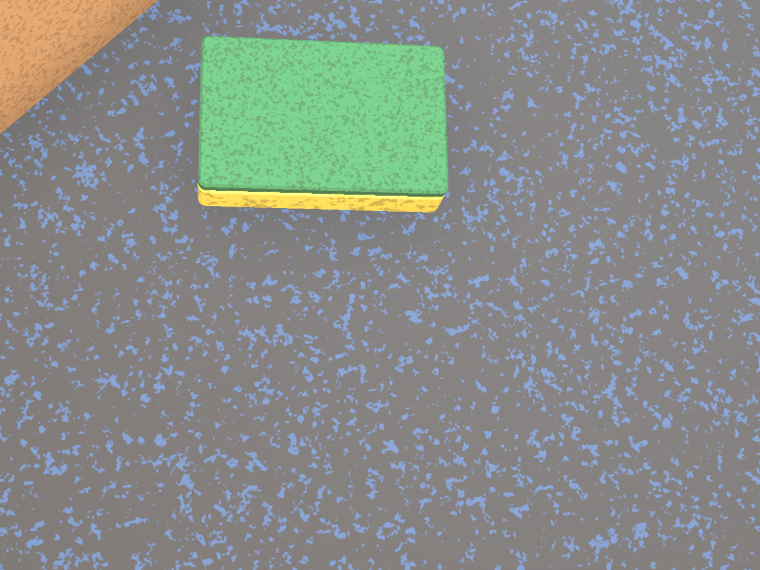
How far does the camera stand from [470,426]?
0.527 m

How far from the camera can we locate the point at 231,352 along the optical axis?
0.522 metres

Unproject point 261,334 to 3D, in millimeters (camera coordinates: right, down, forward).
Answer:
(-47, 20, 526)

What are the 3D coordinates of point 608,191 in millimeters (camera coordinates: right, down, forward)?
(97, -40, 562)

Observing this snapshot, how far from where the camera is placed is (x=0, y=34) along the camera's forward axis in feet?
1.539

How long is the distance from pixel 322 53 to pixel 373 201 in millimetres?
63

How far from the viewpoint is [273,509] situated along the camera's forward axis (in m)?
0.508

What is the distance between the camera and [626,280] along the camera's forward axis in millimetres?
552

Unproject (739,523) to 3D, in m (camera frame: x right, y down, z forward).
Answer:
(0.144, 0.096, 0.531)

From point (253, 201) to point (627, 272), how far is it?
0.158 m

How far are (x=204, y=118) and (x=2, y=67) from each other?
0.078 m

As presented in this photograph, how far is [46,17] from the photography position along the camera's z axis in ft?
1.598

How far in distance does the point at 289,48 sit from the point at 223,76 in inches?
1.14

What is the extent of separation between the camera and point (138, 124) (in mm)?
542

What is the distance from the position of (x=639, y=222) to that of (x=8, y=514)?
0.919ft

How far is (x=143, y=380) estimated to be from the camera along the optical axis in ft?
1.689

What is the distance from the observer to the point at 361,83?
0.532 m

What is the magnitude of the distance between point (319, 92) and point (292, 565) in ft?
0.607
